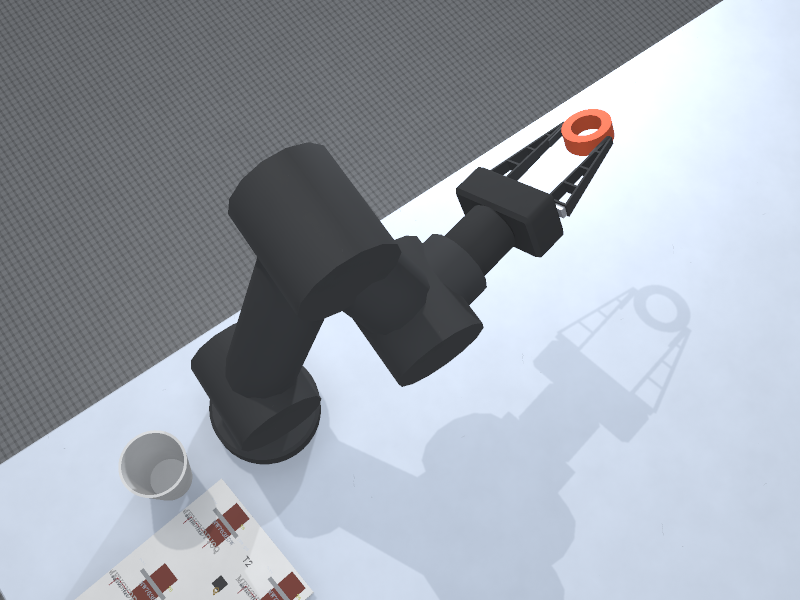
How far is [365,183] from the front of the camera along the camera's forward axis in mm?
1899

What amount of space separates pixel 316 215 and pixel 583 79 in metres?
1.512

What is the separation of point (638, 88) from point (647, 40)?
2.990 ft

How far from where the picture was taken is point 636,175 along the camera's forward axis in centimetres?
119.8

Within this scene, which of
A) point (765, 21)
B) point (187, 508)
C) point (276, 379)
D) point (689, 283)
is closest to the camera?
point (276, 379)

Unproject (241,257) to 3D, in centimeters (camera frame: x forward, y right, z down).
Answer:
(182.3, -33.2, -8.9)

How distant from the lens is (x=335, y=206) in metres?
0.670

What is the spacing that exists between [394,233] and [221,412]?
1.185ft

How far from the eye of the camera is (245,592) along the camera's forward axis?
97.0 cm

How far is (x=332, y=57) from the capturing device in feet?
6.614

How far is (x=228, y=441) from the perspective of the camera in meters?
1.007

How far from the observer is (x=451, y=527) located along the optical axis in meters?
1.016

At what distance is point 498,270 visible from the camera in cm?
113.8

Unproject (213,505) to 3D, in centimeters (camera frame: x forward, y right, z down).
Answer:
(100.3, -21.5, 23.7)

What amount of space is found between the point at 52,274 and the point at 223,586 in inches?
40.93

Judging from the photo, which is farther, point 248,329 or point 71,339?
point 71,339

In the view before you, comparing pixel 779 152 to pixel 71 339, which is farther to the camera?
pixel 71 339
